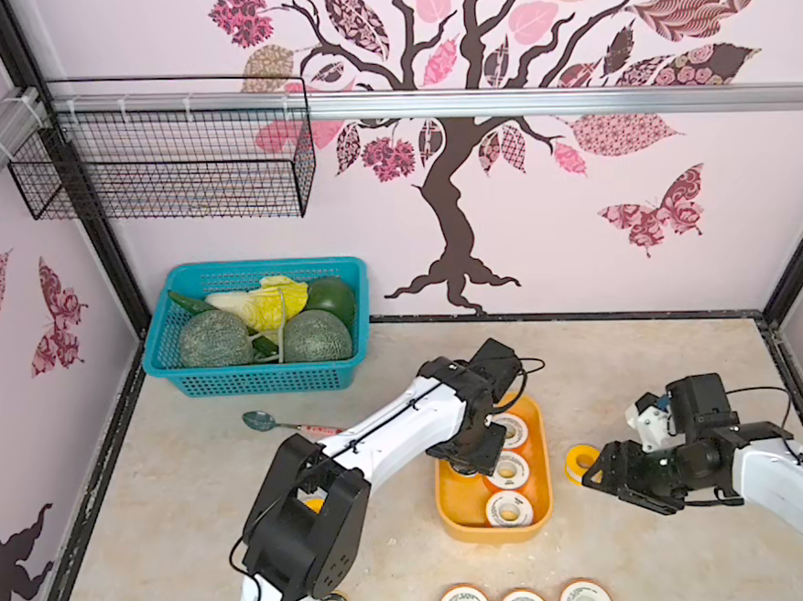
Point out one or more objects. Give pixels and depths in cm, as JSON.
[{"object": "dark green avocado", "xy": [323, 293], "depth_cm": 114.9}, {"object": "yellow white cabbage toy", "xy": [267, 307], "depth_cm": 112.8}]
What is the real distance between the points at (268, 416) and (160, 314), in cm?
25.6
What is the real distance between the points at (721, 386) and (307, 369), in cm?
61.0
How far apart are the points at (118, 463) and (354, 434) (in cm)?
59.6
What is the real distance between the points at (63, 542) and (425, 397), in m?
0.670
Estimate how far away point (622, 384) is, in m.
1.146
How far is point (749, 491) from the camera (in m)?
0.645
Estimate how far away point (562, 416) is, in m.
1.108
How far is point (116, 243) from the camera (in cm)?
112.8
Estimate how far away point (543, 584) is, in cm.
91.3
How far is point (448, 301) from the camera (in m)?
1.255
